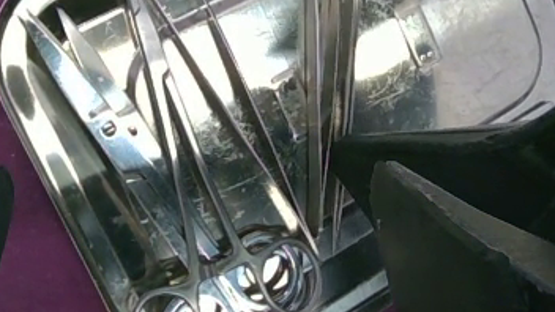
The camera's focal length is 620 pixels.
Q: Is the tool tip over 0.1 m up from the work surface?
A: No
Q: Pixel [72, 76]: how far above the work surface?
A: Approximately 0.000 m
